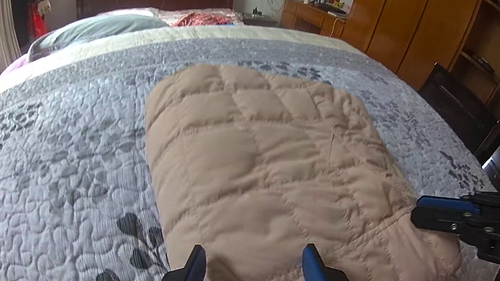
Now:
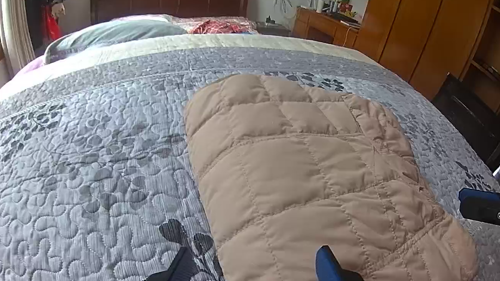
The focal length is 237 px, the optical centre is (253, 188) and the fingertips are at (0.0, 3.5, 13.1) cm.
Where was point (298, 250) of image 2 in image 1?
[231, 241]
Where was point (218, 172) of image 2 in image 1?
[165, 163]
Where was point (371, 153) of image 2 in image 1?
[328, 140]
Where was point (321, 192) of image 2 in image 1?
[261, 181]
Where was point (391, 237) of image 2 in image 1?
[345, 227]
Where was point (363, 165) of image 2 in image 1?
[316, 152]
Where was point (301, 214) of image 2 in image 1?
[237, 204]
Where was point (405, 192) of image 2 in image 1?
[366, 179]
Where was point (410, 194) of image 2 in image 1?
[373, 180]
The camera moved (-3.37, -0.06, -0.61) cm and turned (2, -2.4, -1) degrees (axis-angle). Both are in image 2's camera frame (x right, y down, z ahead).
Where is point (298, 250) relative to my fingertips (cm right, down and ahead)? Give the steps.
Same point in image 1: (231, 241)
Lens distortion: small
With the camera's turn undone = (231, 241) rotated by (-2, 2.4, 1) degrees = (240, 249)
Shift in x = 240 − 298 = -58 px
Pixels from centre = 240 − 253 = -13 px
Depth = (focal length × move right − pixels from centre × move ahead) / shift = (237 × (-3.37) − (-13) × (-0.61)) / (-58) = (-798.69 − 7.93) / (-58) = -806.62 / (-58) = 13.9 cm
Right of the camera ≈ 2.8 cm
Down from the camera ≈ 3.8 cm
Offset = (right, down, depth) − fingertips = (2.8, 3.8, 13.9) − (0.0, 3.5, 13.1) = (2.8, 0.3, 0.8) cm
If I closed now, would that point be between the fingertips? maybe
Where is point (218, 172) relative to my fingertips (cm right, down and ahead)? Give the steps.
Same point in image 1: (165, 163)
Lens distortion: too large to triangulate
Depth by eye ≈ 18.8 cm
Right of the camera = (x − centre x) × depth / focal length = (218 − 253) × 18.8 / 237 = -2.8 cm
Down from the camera = (y − centre y) × depth / focal length = (172 − 188) × 18.8 / 237 = -1.3 cm
Offset = (right, down, depth) − fingertips = (-2.8, -1.3, 18.8) − (0.0, 3.5, 13.1) = (-2.8, -4.8, 5.7) cm
If I closed now, would that point be between the fingertips? no
